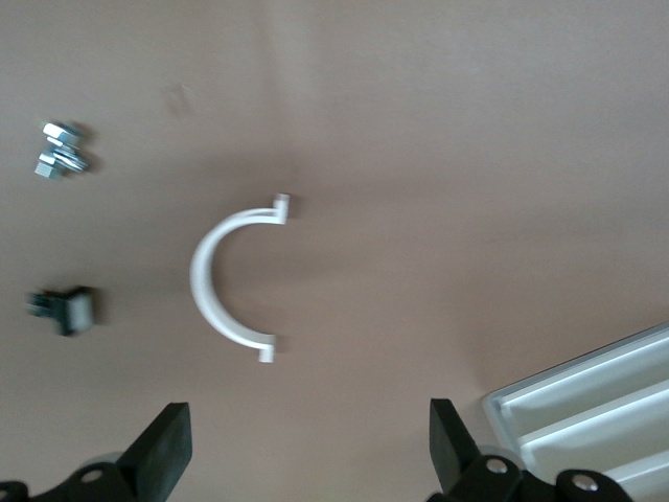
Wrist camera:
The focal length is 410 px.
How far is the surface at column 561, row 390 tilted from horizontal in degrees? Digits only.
19
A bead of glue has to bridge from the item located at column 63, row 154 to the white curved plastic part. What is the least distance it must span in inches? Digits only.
5.3
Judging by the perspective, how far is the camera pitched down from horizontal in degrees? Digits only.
71
